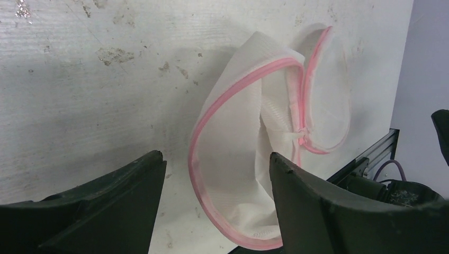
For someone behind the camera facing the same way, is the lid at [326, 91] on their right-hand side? yes
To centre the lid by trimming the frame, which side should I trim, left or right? left
